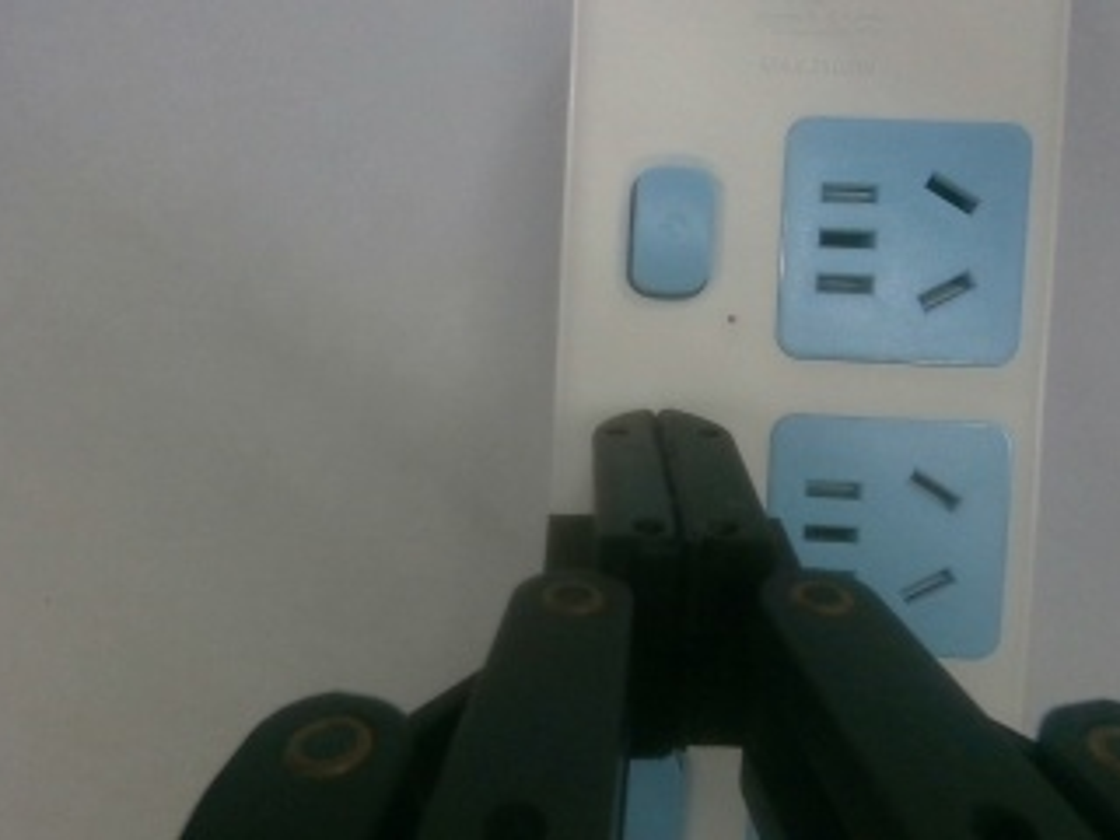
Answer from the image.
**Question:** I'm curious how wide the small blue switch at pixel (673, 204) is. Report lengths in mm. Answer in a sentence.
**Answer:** The width of the small blue switch at pixel (673, 204) is 11 mm.

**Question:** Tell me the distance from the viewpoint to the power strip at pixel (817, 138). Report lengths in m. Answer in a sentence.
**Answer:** The power strip at pixel (817, 138) appears at a camera distance of 0.107 m.

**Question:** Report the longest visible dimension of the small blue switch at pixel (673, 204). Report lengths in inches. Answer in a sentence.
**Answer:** The length of the small blue switch at pixel (673, 204) is about 0.7 in.

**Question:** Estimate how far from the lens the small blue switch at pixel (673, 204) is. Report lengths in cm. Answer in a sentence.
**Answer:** The distance between the lens and the small blue switch at pixel (673, 204) is 10.8 cm.

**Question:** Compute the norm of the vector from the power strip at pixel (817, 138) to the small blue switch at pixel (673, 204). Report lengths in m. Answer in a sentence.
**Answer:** The small blue switch at pixel (673, 204) lies at a distance from the power strip at pixel (817, 138) of about 0.022 m.

